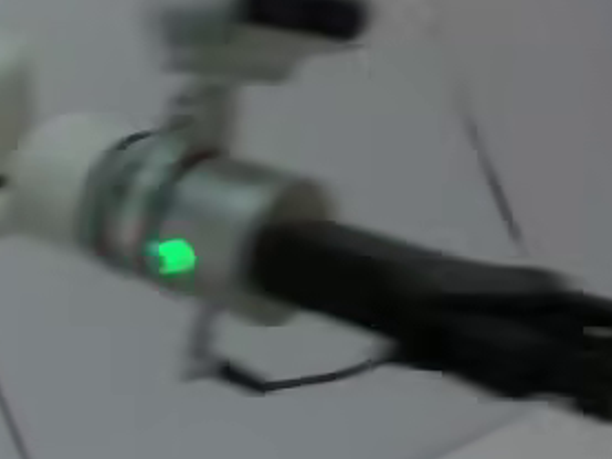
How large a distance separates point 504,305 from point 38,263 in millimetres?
482

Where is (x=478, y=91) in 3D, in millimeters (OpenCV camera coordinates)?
(128, -103, 1016)

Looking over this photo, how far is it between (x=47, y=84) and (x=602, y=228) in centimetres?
39.7

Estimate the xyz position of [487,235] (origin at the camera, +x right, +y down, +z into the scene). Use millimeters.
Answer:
(137, 4, 1035)

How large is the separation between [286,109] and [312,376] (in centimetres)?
19.7

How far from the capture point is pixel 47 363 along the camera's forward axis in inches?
36.13

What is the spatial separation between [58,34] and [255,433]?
0.319 meters

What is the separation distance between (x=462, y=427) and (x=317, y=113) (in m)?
0.260

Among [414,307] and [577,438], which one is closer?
[414,307]

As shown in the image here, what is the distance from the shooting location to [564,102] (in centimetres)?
93.2

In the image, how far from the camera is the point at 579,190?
3.144 ft

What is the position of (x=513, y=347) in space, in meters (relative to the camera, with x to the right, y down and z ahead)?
(0.076, 0.043, 0.503)

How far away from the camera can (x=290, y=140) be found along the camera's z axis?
98.2 cm

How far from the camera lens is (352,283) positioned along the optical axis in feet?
1.738

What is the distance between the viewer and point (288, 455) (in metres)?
0.975

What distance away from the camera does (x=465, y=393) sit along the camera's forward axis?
1.024 meters

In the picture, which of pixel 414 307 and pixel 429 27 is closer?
pixel 414 307

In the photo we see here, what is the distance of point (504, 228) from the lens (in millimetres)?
1038

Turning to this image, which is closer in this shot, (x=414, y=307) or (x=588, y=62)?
(x=414, y=307)

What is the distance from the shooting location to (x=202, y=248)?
556 mm

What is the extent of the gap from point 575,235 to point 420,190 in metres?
0.115
